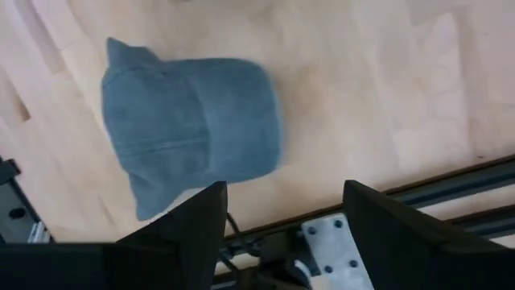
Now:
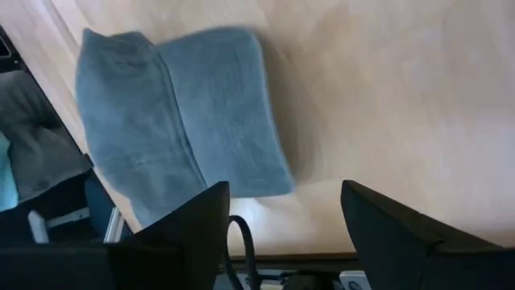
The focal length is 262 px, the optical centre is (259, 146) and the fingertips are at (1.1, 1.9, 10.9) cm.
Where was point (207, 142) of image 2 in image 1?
[226, 134]
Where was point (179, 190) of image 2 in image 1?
[194, 171]
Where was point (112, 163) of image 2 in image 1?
[137, 147]
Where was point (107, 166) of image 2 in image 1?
[131, 149]
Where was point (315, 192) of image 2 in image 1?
[284, 173]
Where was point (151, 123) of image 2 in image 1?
[180, 117]
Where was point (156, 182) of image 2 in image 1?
[174, 164]
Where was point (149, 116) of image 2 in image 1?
[179, 112]
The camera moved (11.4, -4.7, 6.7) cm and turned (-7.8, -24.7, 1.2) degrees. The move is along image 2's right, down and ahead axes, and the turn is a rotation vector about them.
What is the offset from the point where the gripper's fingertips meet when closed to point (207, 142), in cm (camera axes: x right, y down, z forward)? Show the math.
Match in image 1: (226, 134)
Lens distortion: small
With the camera's turn undone = (226, 134) rotated by (7.8, 24.7, -1.2) degrees = (342, 95)
Disparity in x = 342 - 207 = 135 px
Pixels from centre = 342 - 259 = 83 px
Depth = (focal length * move right - pixels from centre * move ahead) / disparity = (262 * 11.4 - 83 * 6.7) / 135 = (2986.8 - 556.1) / 135 = 2430.7 / 135 = 18.0 cm
Right of the camera = (x - centre x) * depth / focal length = (207 - 259) * 18.0 / 262 = -3.6 cm
Down from the camera = (y - centre y) * depth / focal length = (142 - 146) * 18.0 / 262 = -0.3 cm
Offset = (right, down, depth) - fingertips = (-3.6, -0.3, 18.0) - (1.1, 1.9, 10.9) = (-4.7, -2.2, 7.1) cm
Is that point where the fingertips would close? no
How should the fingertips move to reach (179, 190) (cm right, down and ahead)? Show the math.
Match in image 1: (194, 171)
Lens distortion: small
With the camera's turn undone = (194, 171) rotated by (7.8, 24.7, -1.2) degrees = (309, 135)
Disparity in x = 309 - 179 = 130 px
Pixels from centre = 309 - 259 = 50 px
Depth = (focal length * move right - pixels from centre * move ahead) / disparity = (262 * 11.4 - 50 * 6.7) / 130 = (2986.8 - 335) / 130 = 2651.8 / 130 = 20.4 cm
Right of the camera = (x - centre x) * depth / focal length = (179 - 259) * 20.4 / 262 = -6.2 cm
Down from the camera = (y - centre y) * depth / focal length = (190 - 146) * 20.4 / 262 = 3.4 cm
Offset = (right, down, depth) - fingertips = (-6.2, 3.4, 20.4) - (1.1, 1.9, 10.9) = (-7.3, 1.5, 9.5) cm
Is that point where the fingertips would close? no
